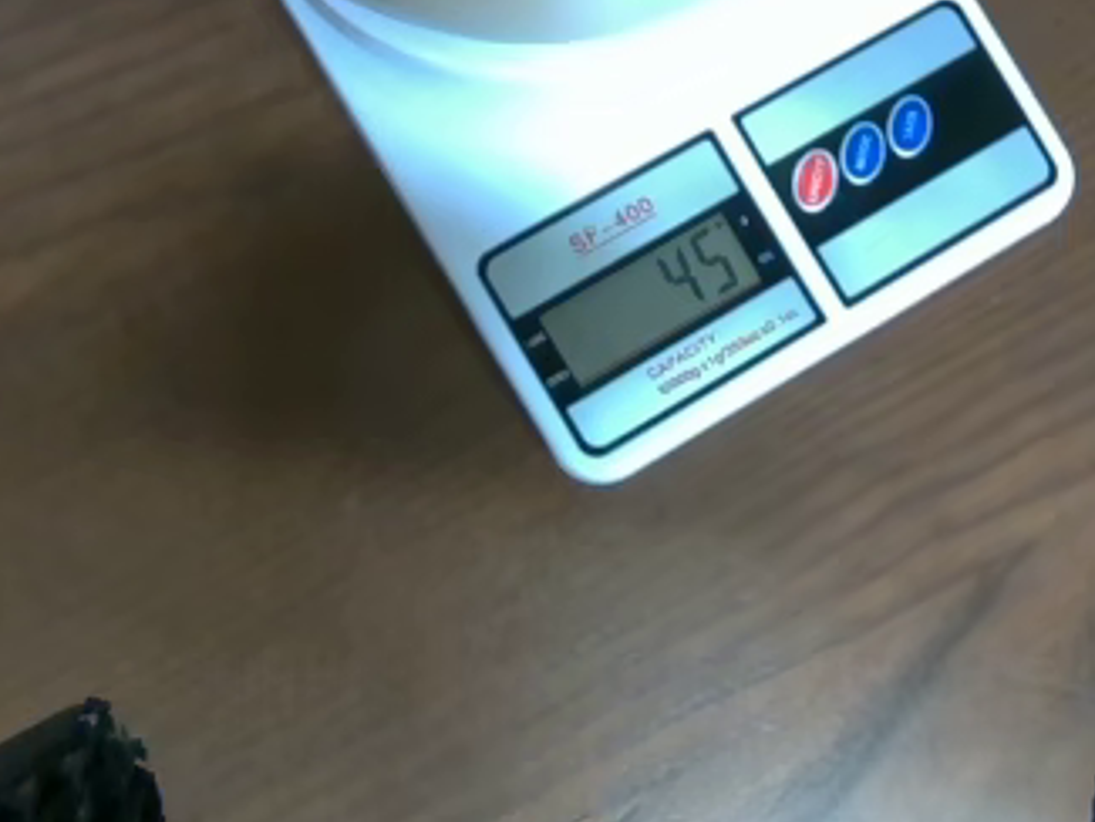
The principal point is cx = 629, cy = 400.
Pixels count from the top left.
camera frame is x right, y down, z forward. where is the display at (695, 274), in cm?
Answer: (1.5, -3.1, 26.9)
